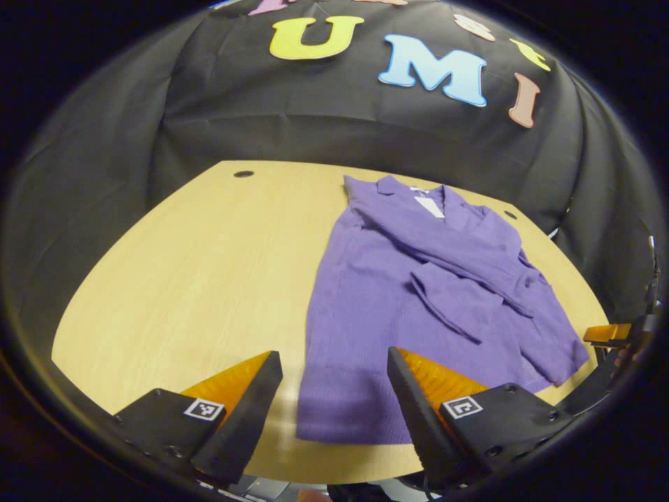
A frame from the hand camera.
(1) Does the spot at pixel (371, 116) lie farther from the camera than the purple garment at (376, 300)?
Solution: Yes
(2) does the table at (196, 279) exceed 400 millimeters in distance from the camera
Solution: No
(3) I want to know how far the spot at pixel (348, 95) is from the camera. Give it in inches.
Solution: 22.0 inches
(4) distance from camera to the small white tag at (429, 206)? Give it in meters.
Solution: 0.464 meters
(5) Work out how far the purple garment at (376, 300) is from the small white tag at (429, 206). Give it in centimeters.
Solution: 33.0 centimeters
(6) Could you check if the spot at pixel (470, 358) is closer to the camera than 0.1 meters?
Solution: No
